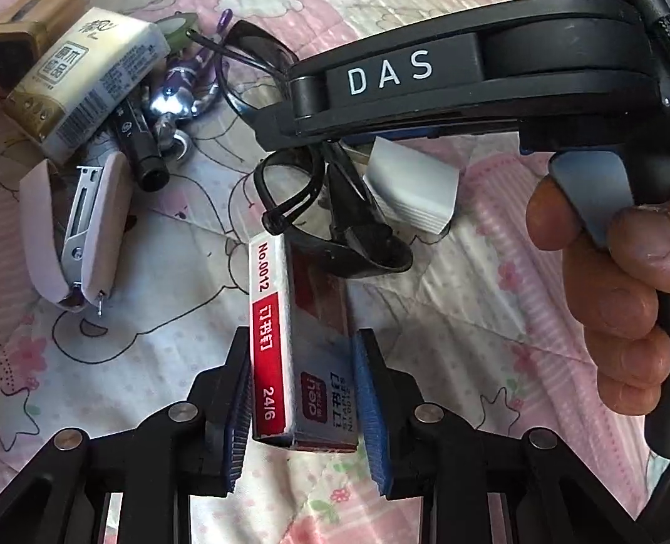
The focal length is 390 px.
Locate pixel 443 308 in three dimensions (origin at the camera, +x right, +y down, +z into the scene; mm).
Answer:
(46, 16, 159)

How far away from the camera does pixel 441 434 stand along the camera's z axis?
7.4cm

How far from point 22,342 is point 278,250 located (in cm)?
10.4

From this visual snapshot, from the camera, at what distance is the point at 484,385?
0.148 metres

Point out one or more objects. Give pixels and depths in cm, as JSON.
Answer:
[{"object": "black marker", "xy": [138, 144], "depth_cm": 13.6}, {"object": "pink stapler", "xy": [76, 238], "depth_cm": 11.1}, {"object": "gold box", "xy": [25, 25], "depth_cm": 11.3}, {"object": "tissue pack", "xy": [94, 87], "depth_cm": 12.5}]

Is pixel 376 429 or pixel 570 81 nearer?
pixel 570 81

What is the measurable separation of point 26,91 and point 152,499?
0.567 ft

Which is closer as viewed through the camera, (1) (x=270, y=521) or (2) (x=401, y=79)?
(2) (x=401, y=79)

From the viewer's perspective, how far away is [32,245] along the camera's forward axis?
0.105 meters

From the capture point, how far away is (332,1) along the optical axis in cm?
25.6

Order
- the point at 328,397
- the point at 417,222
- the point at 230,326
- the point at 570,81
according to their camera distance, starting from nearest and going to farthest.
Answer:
the point at 570,81, the point at 328,397, the point at 230,326, the point at 417,222

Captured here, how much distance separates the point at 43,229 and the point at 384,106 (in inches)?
4.65

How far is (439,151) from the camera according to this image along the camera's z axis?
0.665ft

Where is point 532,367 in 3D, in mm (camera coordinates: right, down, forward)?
(91, 45, 157)

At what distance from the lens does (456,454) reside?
0.225 feet

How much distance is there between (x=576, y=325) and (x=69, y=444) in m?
0.215

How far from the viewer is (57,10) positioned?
127 mm

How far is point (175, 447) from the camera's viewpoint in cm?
6.7
